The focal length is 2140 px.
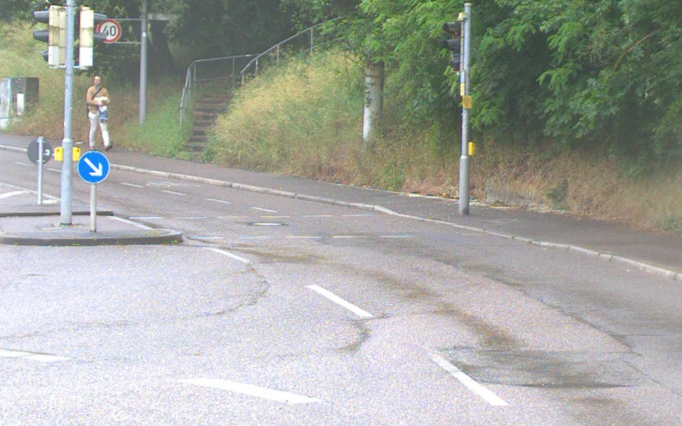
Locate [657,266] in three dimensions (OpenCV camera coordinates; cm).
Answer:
(360, 61, 2426)

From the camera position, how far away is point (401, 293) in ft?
68.7

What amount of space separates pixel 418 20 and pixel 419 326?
19.4m

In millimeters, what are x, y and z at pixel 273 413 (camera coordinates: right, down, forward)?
(-394, 1161, 12502)

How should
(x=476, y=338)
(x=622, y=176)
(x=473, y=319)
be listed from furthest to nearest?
(x=622, y=176) > (x=473, y=319) > (x=476, y=338)

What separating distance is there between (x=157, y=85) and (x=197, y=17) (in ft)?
8.32

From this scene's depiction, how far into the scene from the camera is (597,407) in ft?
43.5

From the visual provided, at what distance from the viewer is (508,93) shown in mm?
35673

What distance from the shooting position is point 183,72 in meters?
56.4

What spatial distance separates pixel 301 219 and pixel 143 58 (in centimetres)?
2283

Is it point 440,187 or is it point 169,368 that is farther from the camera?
point 440,187

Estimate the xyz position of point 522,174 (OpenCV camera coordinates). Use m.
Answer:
(3.07, -0.64, 36.28)

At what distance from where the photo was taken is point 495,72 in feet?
115

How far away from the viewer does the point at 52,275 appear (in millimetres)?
22627

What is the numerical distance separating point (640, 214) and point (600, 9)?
3.23 metres

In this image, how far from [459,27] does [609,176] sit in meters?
3.58

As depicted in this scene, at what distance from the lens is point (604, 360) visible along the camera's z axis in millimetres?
15771

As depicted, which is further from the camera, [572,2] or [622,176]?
[622,176]

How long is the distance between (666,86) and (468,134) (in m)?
7.41

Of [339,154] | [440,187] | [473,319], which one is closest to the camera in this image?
[473,319]

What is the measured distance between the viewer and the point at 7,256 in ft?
83.2

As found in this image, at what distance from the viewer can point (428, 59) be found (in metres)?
37.8

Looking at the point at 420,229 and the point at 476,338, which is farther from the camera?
the point at 420,229
